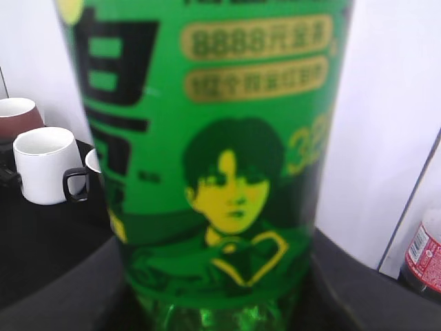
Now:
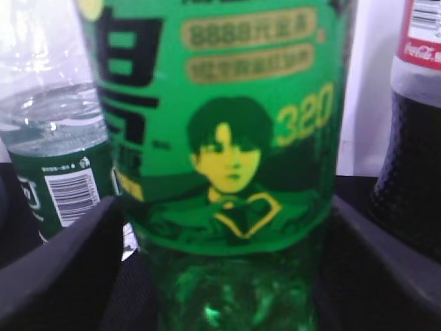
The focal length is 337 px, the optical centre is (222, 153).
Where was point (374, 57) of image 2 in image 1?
[418, 224]
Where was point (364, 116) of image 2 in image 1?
[405, 249]
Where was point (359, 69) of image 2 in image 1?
[408, 226]
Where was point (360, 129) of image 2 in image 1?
[402, 255]
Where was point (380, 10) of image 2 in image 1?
[426, 204]
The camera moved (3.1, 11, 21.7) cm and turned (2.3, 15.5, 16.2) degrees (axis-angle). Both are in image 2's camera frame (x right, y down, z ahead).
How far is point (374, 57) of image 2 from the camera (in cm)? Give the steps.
Match in image 1: (418, 224)
Lens distortion: small
Without the rotation = (418, 224) rotated by (-2.3, -15.5, -16.2) degrees = (324, 190)
Disparity in y = 190 - 57 = 133 px
Pixels from centre = 190 - 153 = 37 px
Depth = (focal length * move down - pixels from centre * move ahead) / disparity = (337 * 11 - 37 * 21.7) / 133 = (3707 - 802.9) / 133 = 2904.1 / 133 = 21.8 cm
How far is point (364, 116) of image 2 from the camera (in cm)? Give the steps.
Match in image 1: (405, 249)
Lens distortion: small
Without the rotation = (405, 249) rotated by (-2.3, -15.5, -16.2) degrees = (320, 215)
Disparity in y = 215 - 116 = 99 px
Pixels from centre = 215 - 153 = 62 px
Depth = (focal length * move down - pixels from centre * move ahead) / disparity = (337 * 11 - 62 * 21.7) / 99 = (3707 - 1345.4) / 99 = 2361.6 / 99 = 23.9 cm
